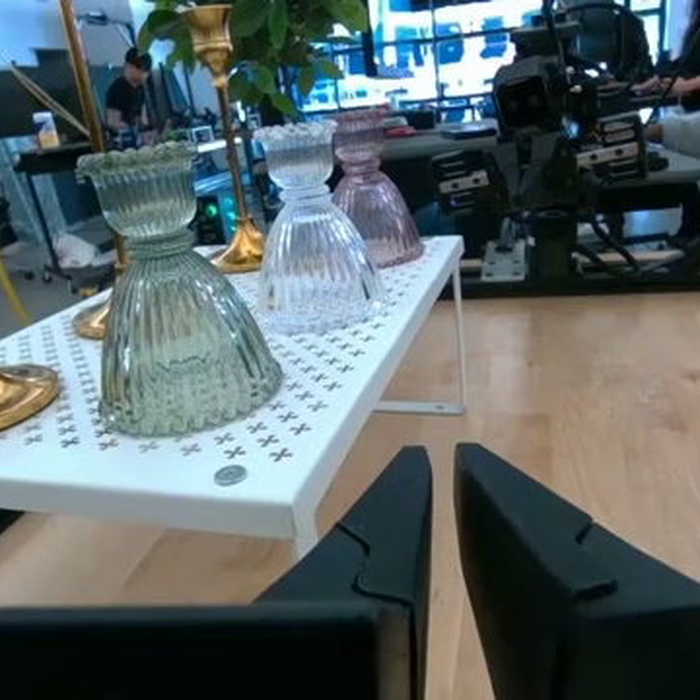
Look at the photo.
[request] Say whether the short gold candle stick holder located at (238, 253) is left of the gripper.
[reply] Yes.
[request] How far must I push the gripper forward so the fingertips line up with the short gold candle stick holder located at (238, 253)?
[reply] Close to 32.4 cm.
